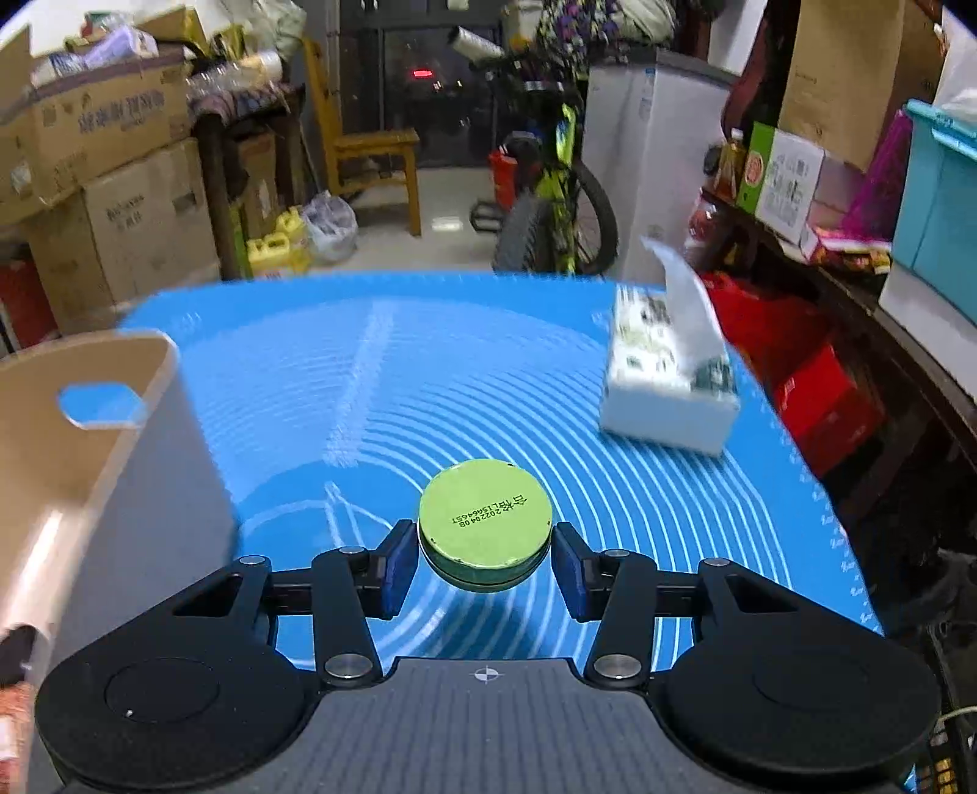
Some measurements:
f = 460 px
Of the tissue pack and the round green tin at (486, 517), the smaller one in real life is the round green tin.
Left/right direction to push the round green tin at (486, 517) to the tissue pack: right.
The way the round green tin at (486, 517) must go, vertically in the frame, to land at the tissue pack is up.
